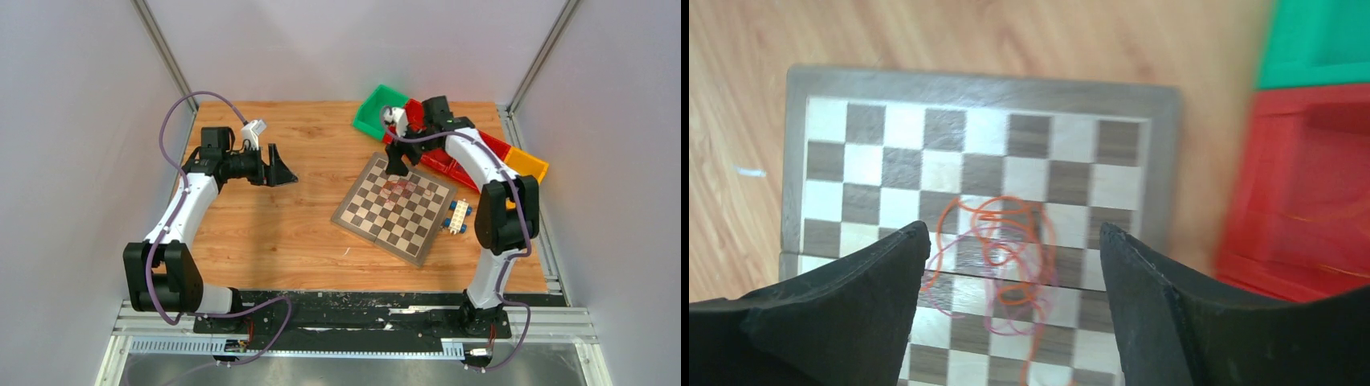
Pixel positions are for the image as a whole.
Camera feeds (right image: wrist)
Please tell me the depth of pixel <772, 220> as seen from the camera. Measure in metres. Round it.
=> 0.29
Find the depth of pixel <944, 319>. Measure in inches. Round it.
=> 10
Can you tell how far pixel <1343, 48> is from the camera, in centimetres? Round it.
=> 23
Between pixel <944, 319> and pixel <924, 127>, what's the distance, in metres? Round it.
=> 0.14
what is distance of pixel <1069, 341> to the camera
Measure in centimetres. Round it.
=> 25
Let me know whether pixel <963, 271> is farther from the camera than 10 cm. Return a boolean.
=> true
